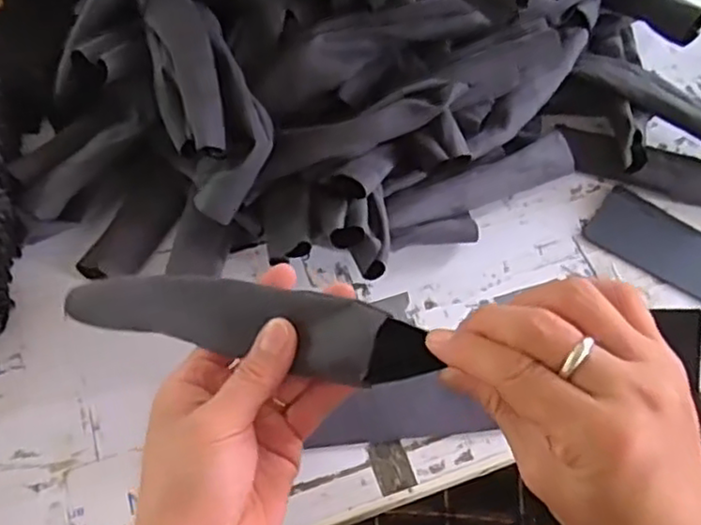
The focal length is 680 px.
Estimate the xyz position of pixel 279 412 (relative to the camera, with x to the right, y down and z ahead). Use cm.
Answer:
(-3.5, 7.4, 33.4)

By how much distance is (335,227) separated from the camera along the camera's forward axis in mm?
420

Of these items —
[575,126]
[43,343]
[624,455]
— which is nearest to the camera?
[624,455]

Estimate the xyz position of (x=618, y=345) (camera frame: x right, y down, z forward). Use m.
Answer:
(0.104, 0.032, 0.264)

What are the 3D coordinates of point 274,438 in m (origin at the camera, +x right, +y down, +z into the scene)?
(-0.037, 0.085, 0.329)

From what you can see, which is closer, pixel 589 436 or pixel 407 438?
pixel 589 436

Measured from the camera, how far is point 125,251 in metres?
0.471

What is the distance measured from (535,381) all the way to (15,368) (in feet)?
1.090

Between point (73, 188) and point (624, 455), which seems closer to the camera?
point (624, 455)

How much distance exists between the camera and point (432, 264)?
48.0 centimetres

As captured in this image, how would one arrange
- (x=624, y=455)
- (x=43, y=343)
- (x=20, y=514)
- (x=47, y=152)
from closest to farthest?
1. (x=624, y=455)
2. (x=20, y=514)
3. (x=43, y=343)
4. (x=47, y=152)

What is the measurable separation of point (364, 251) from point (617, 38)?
32.7 cm

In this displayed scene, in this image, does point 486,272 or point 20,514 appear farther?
point 486,272

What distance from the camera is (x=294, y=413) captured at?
33.3 centimetres

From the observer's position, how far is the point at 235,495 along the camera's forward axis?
0.296m

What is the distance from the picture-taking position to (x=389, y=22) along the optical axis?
0.445 meters

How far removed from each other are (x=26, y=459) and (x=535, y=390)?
1.001 ft

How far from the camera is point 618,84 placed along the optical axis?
20.15 inches

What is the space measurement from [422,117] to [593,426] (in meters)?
0.230

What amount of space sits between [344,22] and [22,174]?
0.811ft

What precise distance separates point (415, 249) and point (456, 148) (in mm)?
80

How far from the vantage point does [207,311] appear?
343 millimetres

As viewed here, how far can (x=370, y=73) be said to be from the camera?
0.461m
